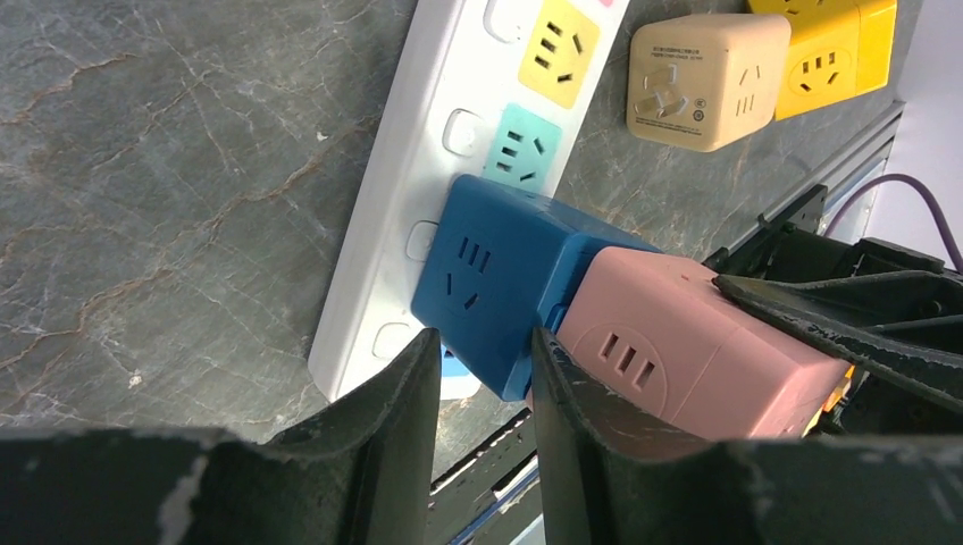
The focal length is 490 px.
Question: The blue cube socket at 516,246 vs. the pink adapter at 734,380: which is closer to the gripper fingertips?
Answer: blue cube socket

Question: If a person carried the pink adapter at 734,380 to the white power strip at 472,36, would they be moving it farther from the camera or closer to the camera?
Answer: farther

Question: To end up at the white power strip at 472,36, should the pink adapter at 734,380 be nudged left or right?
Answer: left

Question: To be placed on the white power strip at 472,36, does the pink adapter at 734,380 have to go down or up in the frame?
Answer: up

